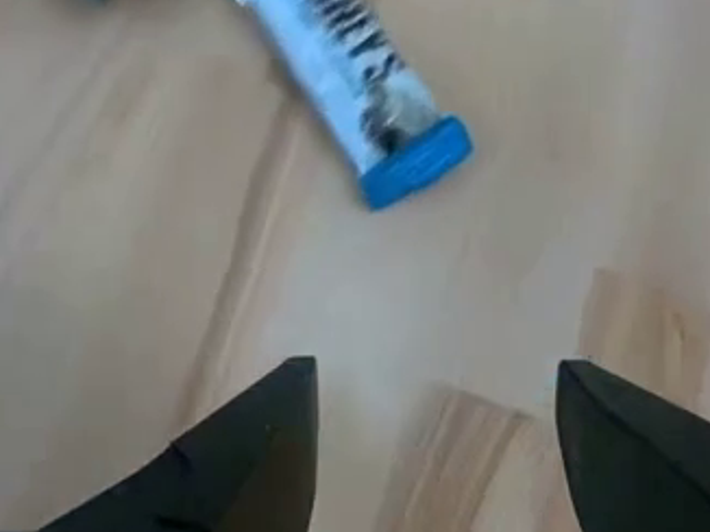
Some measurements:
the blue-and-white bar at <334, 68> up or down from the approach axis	up
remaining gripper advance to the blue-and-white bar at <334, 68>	9.5 centimeters
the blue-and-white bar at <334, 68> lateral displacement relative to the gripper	2.1 centimeters to the left
